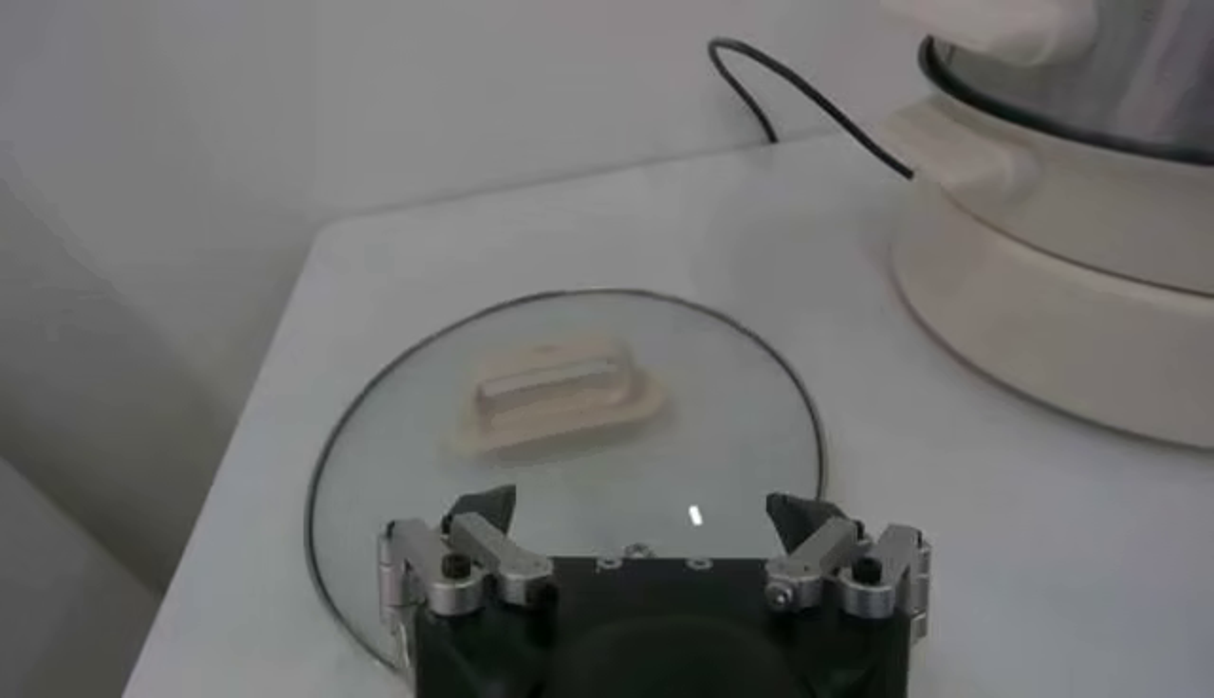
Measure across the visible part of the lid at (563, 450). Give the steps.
Physical size ≈ 27.9 cm
Endpoints: (307, 522), (799, 384)
Apparent size = sqrt((799 - 307)^2 + (522 - 384)^2) = 511 px
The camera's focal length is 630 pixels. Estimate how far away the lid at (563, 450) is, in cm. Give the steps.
Distance = focal length * physical size / apparent size = 630 * 27.9 / 511 = 34.4 cm
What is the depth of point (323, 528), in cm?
32.0
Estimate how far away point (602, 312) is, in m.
0.430
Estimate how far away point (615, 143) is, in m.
0.600
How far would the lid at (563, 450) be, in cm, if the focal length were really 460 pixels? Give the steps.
Distance = focal length * physical size / apparent size = 460 * 27.9 / 511 = 25.1 cm
